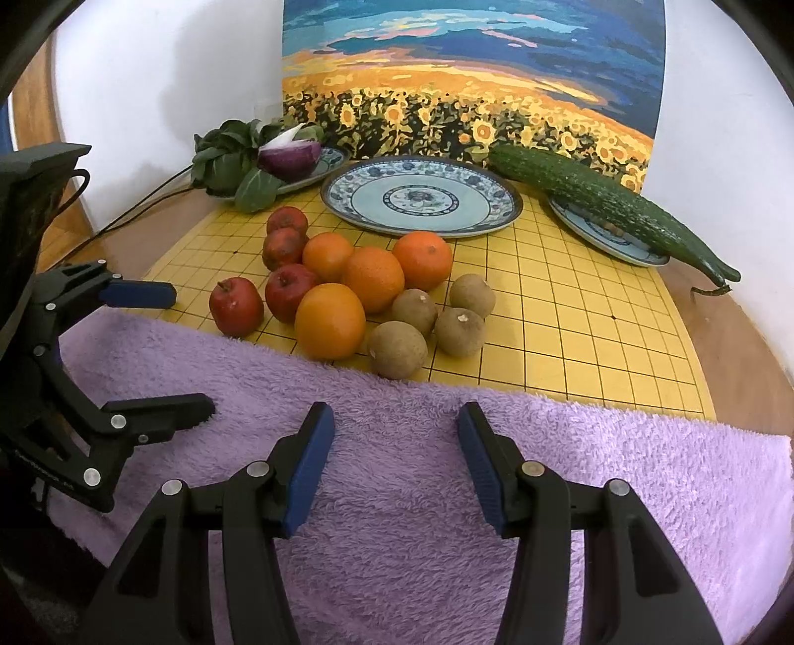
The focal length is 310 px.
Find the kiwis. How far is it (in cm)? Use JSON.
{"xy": [397, 349], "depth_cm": 12.8}
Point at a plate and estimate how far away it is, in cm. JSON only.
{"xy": [422, 196], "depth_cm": 26.1}
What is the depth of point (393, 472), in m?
0.107
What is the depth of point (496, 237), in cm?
22.7
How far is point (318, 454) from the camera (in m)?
0.092
